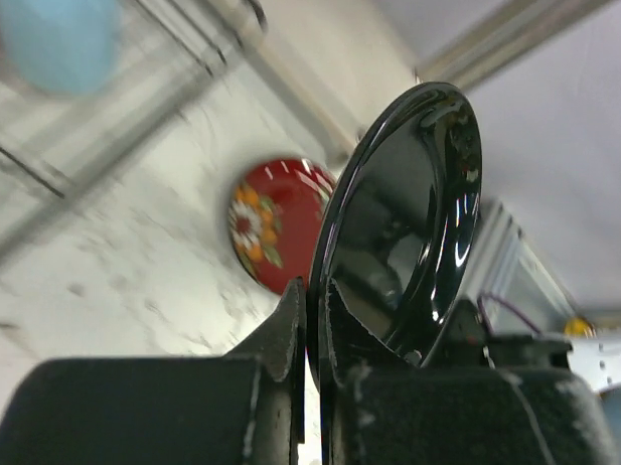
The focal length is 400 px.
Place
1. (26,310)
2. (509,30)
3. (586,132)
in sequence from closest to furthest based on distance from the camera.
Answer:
(26,310) → (509,30) → (586,132)

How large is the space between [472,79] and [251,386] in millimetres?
555

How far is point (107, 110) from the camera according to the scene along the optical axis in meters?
0.365

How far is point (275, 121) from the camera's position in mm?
465

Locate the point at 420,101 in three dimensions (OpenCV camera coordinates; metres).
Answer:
(0.043, -0.051, 0.153)

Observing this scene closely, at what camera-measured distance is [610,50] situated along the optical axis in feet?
1.427

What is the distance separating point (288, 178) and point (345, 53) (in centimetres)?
16.6

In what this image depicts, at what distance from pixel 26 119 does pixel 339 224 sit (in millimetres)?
331

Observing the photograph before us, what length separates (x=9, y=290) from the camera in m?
0.297

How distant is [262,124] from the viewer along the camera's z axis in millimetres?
455

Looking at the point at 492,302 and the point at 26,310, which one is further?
the point at 492,302

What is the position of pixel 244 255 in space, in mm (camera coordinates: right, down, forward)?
(-64, 22, 385)

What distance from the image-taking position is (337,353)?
0.257ft

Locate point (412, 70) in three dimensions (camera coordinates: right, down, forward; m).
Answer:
(0.136, -0.216, 0.525)

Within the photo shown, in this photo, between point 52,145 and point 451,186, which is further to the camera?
point 52,145

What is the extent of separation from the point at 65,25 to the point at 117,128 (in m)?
0.116

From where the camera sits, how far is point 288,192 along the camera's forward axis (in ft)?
1.433

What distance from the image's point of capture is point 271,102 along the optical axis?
46.8 centimetres

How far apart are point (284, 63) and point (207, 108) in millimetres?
93

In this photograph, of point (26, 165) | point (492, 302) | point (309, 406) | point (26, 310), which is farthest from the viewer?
point (492, 302)

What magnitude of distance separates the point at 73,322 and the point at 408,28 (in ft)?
1.704

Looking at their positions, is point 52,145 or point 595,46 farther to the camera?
point 595,46

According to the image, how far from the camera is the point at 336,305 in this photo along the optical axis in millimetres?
112
